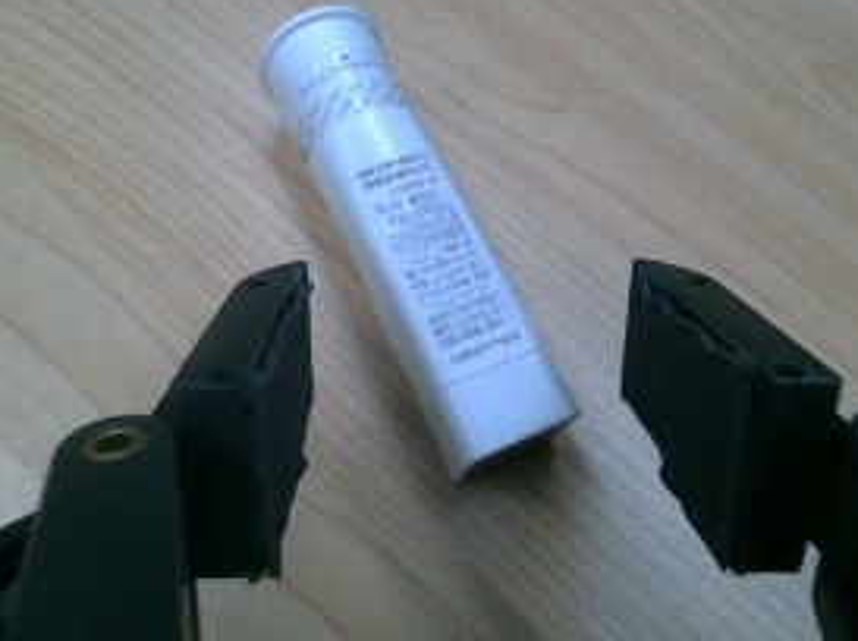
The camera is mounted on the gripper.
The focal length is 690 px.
Input: Does the white tube at (416, 224) measure less than 1 centimetre from side to side?
Output: No.
